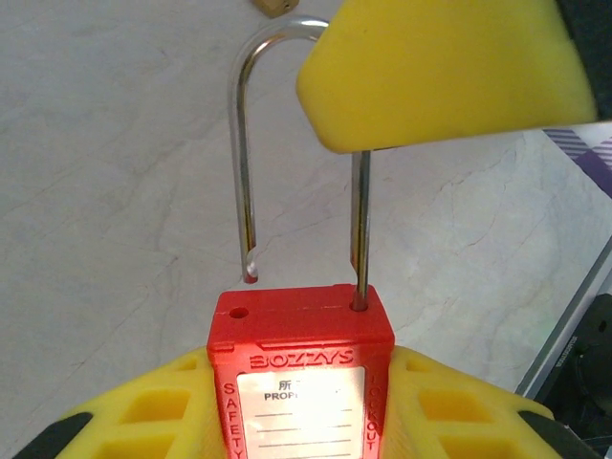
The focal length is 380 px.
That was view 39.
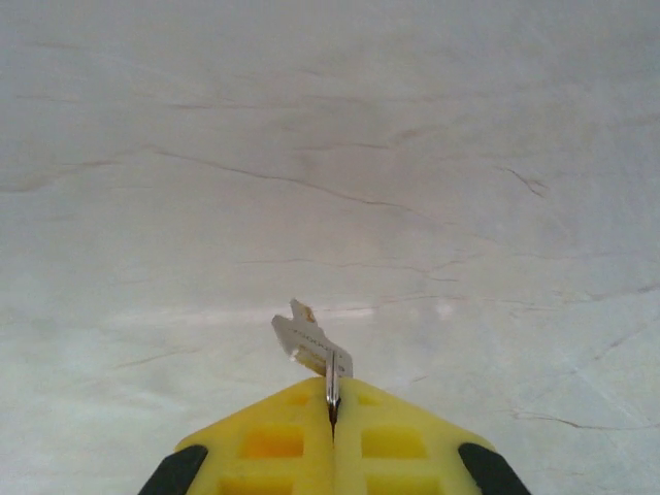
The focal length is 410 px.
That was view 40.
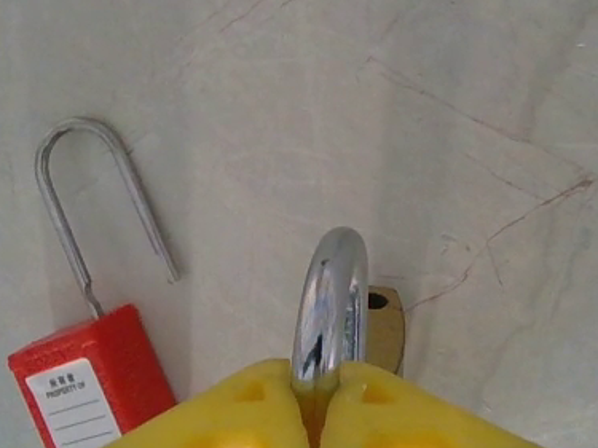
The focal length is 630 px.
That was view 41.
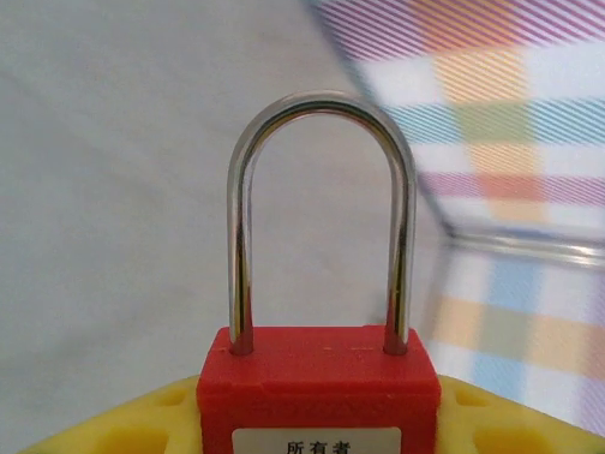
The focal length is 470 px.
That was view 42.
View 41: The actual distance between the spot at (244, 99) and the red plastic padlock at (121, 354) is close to 8 centimetres.
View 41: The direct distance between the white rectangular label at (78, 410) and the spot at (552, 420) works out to 13 centimetres.
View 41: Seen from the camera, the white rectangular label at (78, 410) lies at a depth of 19 centimetres.
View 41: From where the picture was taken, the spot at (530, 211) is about 15 centimetres away.
